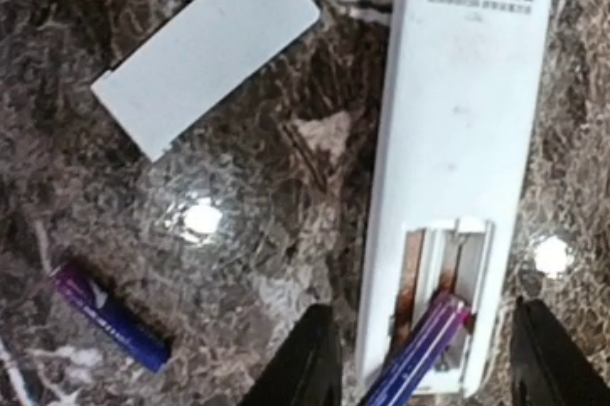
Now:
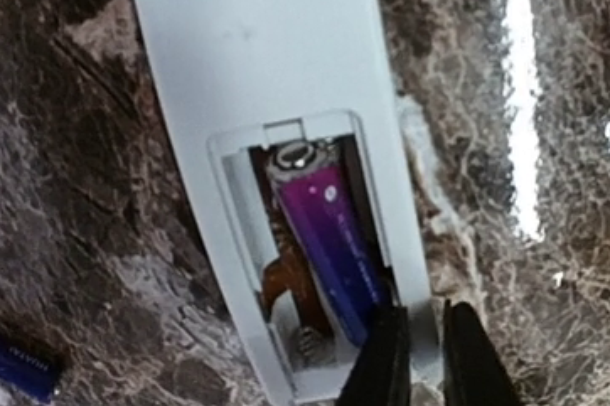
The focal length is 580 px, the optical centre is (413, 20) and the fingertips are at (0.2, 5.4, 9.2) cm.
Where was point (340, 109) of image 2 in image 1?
[485, 219]
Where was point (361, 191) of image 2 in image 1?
[473, 266]
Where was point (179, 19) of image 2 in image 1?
[416, 149]
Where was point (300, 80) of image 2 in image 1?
[473, 199]
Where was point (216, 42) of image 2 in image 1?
[433, 167]
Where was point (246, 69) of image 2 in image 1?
[444, 188]
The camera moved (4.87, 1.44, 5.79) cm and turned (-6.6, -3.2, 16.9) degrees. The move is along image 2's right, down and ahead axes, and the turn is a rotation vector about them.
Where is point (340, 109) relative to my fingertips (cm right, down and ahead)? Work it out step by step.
Match in image 1: (485, 219)
Lens distortion: small
Corrected for the turn = (485, 219) rotated by (6.6, 3.2, -16.9) degrees = (559, 116)
Disparity in x = 559 - 340 = 219 px
Pixels from centre = 559 - 413 = 146 px
Depth = (focal length * move right - pixels from centre * move ahead) / disparity = (580 * 4.87 - 146 * 5.79) / 219 = (2824.6 - 845.34) / 219 = 1979.26 / 219 = 9.0 cm
Right of the camera = (x - centre x) * depth / focal length = (340 - 413) * 9.0 / 580 = -1.1 cm
Down from the camera = (y - centre y) * depth / focal length = (109 - 20) * 9.0 / 580 = 1.4 cm
Offset = (right, down, depth) - fingertips = (-1.1, 1.4, 9.0) - (0.2, 5.4, 9.2) = (-1.3, -4.0, -0.2) cm
Between the fingers? no
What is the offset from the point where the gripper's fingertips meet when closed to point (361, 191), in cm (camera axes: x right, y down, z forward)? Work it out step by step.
Match in image 1: (473, 266)
Lens distortion: noticeable, but triangulation still works here
Corrected for the turn = (473, 266) rotated by (6.6, 3.2, -16.9) degrees = (560, 162)
Disparity in x = 560 - 361 = 199 px
Pixels from centre = 560 - 413 = 147 px
Depth = (focal length * move right - pixels from centre * move ahead) / disparity = (580 * 4.87 - 147 * 5.79) / 199 = (2824.6 - 851.13) / 199 = 1973.47 / 199 = 9.9 cm
Right of the camera = (x - centre x) * depth / focal length = (361 - 413) * 9.9 / 580 = -0.9 cm
Down from the camera = (y - centre y) * depth / focal length = (191 - 20) * 9.9 / 580 = 2.9 cm
Offset = (right, down, depth) - fingertips = (-0.9, 2.9, 9.9) - (0.2, 5.4, 9.2) = (-1.1, -2.5, 0.7) cm
Between the fingers? no
